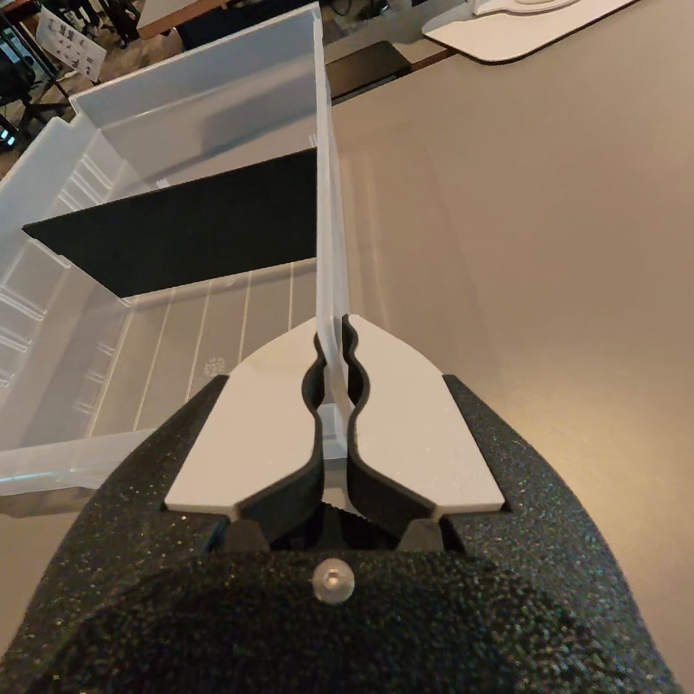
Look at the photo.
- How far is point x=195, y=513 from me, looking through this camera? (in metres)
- About 0.061 metres from the camera.
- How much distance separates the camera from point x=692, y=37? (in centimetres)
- Approximately 28.1 centimetres.
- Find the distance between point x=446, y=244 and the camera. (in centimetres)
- Somewhere near 23.3 centimetres.
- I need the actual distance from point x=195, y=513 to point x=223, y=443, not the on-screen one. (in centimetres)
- Just about 1.6 centimetres.
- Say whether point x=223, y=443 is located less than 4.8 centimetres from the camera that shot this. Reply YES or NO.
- NO.
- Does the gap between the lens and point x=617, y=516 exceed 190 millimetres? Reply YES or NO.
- NO.
